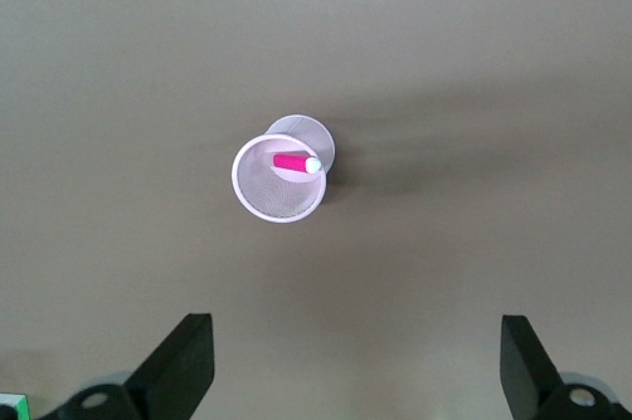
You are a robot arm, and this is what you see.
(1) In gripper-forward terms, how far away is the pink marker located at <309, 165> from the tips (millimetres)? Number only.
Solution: 289
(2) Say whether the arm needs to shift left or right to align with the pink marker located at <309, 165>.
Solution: left
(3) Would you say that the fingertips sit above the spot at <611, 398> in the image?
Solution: yes
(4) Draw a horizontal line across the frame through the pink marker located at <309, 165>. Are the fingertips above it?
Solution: no
